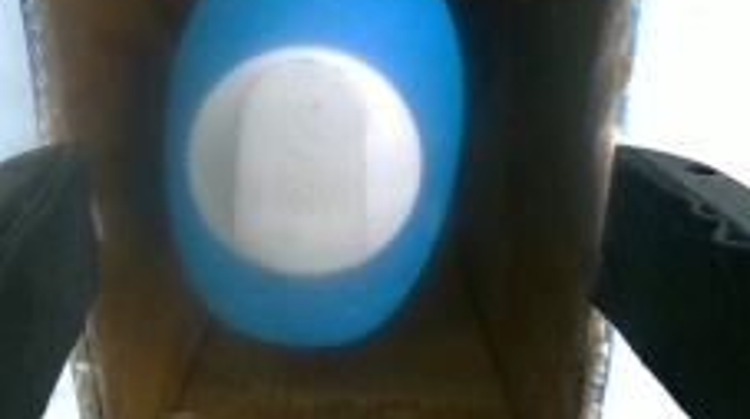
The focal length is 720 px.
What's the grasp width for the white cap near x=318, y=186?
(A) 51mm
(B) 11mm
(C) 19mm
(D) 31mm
D
